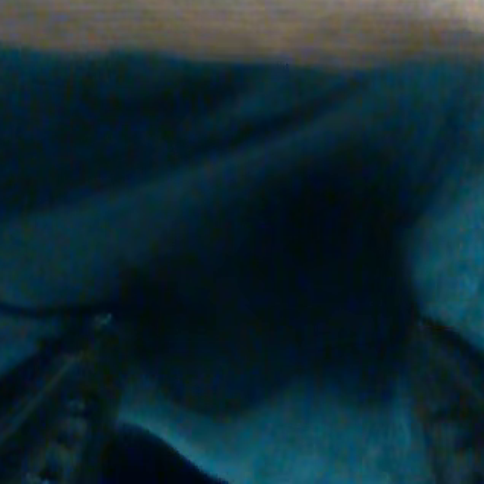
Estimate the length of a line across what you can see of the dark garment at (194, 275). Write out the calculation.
True size ≈ 8.4 cm
Edge pixels: (185, 453), (205, 63)
Size in pixels = √((205 - 185)² + (453 - 63)²) = 391 px
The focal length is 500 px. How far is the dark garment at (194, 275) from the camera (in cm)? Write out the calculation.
Depth = focal length · true size / size in pixels = 500 · 8.4 / 391 = 10.7 cm
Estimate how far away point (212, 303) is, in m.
0.106
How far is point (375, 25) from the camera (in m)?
0.100
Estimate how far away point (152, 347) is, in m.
0.109
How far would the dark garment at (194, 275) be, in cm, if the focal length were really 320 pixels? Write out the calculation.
Depth = focal length · true size / size in pixels = 320 · 8.4 / 391 = 6.9 cm
